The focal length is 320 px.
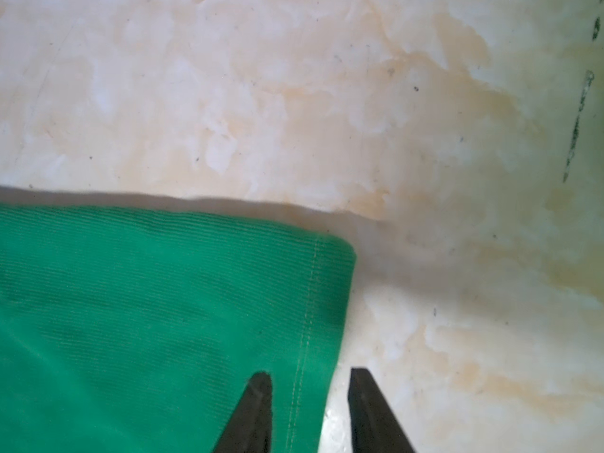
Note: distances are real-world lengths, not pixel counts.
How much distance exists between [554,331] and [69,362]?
22.2cm

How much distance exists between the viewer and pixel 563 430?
0.135 meters

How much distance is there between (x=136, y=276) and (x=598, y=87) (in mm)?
212

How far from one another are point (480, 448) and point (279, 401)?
0.294ft

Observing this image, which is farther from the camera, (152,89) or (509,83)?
(152,89)

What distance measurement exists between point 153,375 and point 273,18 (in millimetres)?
165

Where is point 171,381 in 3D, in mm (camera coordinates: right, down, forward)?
(-62, 68, 155)

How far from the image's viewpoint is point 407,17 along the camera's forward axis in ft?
0.436

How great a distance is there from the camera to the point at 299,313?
14.3cm

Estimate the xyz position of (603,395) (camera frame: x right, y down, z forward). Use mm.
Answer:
(124, 65, 131)

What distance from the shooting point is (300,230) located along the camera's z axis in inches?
5.71

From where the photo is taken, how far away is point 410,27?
0.436 feet

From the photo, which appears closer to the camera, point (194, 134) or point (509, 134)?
point (509, 134)

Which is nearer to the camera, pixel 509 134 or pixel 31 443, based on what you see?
pixel 509 134

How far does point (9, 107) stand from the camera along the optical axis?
0.544 feet

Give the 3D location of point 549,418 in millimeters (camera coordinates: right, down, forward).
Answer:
(105, 75, 135)

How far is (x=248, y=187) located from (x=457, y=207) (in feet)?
0.303

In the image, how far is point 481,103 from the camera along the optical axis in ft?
0.429

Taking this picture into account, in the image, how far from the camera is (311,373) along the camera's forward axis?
145 mm

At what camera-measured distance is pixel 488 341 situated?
0.137 metres

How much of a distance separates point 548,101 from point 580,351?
97 millimetres
